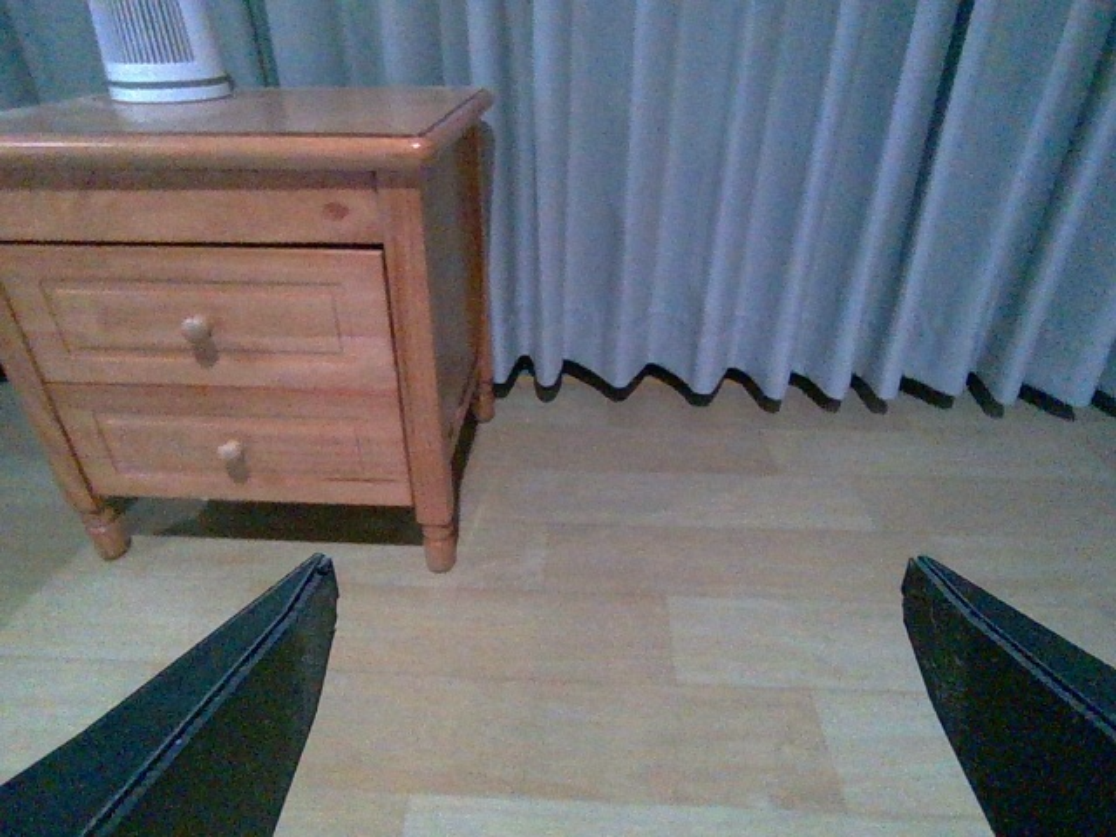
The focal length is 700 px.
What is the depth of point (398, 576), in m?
0.85
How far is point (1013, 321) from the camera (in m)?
1.06
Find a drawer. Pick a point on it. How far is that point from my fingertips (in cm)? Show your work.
Where the fingertips would meet: pixel (613, 582), depth ≈ 10.0 cm
Drawer: pixel (285, 318), depth ≈ 67.1 cm
Forward = object depth − fingertip depth = 67.1 − 10.0 = 57.1 cm
Right of the fingertips ≈ -27.3 cm
Down from the fingertips ≈ -12.8 cm
Distance = √(forward² + right² + down²) = √(57.1² + (-27.3)² + (-12.8)²) = 64.6 cm
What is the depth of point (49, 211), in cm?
62.1
